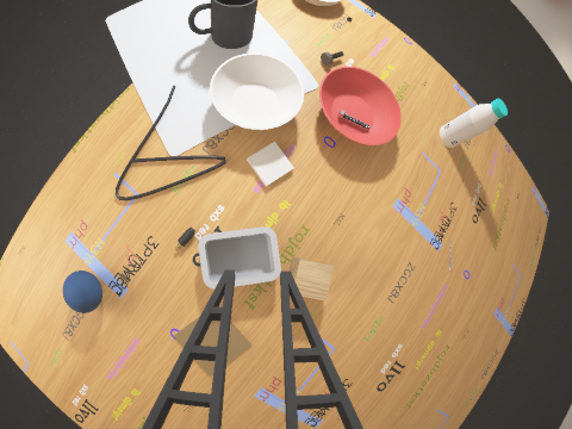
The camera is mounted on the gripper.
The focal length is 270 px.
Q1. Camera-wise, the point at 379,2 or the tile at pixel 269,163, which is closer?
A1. The tile at pixel 269,163

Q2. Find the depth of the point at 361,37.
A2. 45.5 centimeters

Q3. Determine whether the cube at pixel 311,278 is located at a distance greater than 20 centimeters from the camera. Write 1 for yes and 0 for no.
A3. 1

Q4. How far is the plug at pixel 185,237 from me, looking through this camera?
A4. 33.2 centimeters

